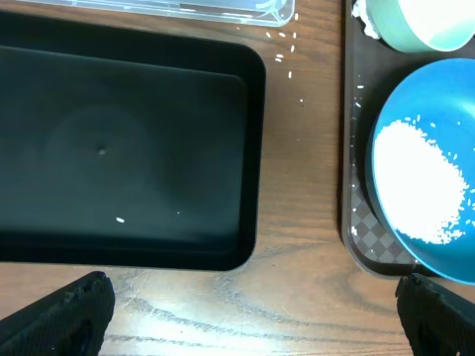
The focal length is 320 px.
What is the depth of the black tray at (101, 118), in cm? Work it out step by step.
True size ≈ 18.8 cm
Opposite edges: (91, 263), (101, 27)
Size in pixels = sqrt((101 - 91)^2 + (263 - 27)^2) = 236 px
Distance from the camera = focal length * true size / size in pixels = 320 * 18.8 / 236 = 25.5 cm
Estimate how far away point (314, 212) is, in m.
0.300
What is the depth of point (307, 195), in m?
0.301
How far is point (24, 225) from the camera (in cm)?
25.5
